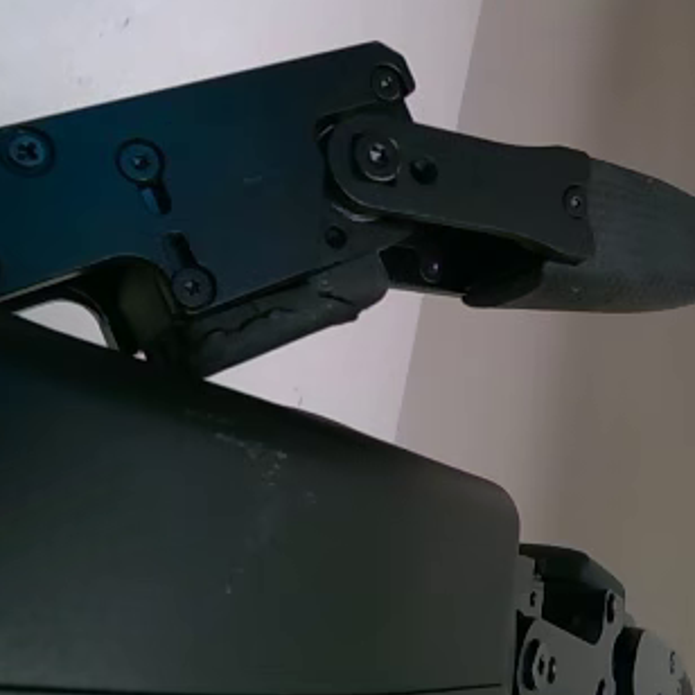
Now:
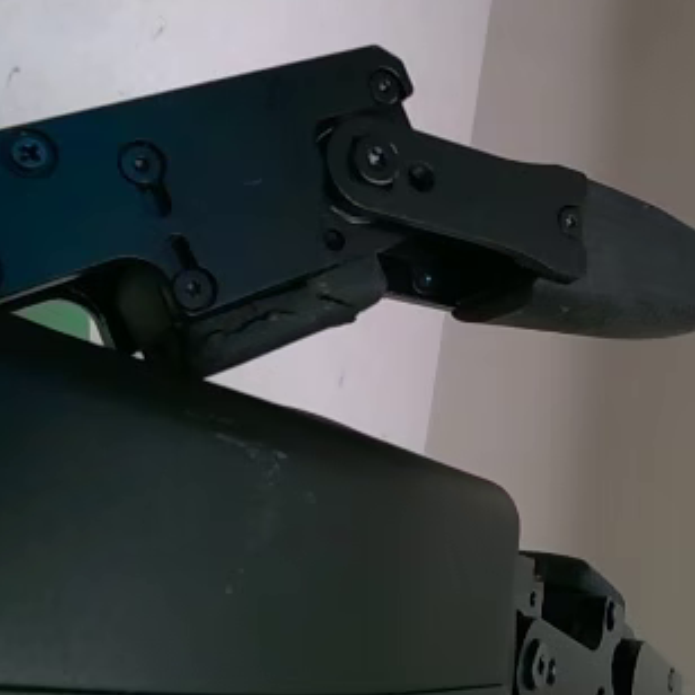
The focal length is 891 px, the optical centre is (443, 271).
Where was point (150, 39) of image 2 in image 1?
[114, 30]
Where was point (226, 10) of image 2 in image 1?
[198, 11]
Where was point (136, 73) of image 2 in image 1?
[97, 63]
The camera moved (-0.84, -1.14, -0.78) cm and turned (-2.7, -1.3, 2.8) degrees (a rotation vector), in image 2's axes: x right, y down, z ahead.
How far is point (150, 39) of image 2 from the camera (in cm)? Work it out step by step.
Match in image 1: (114, 30)
Lens distortion: small
With the camera's turn undone = (114, 30) rotated by (2.7, 1.3, -2.8) degrees = (120, 3)
Parallax in y = 3 − 39 = -36 px
Pixels from centre = 3 − 271 = -268 px
Depth = (focal length × move down − pixels from centre × move ahead) ÷ parallax = (891 × (-1.14) − (-268) × (-0.78)) ÷ (-36) = (-1015.74 − 209.04) ÷ (-36) = -1224.78 ÷ (-36) = 34.0 cm
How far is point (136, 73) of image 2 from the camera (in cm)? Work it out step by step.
Match in image 1: (97, 63)
Lens distortion: small
With the camera's turn undone = (97, 63) rotated by (2.7, 1.3, -2.8) degrees = (105, 37)
Parallax in y = 37 − 73 = -36 px
Pixels from centre = 37 − 271 = -234 px
Depth = (focal length × move down − pixels from centre × move ahead) ÷ parallax = (891 × (-1.14) − (-234) × (-0.78)) ÷ (-36) = (-1015.74 − 182.52) ÷ (-36) = -1198.26 ÷ (-36) = 33.3 cm
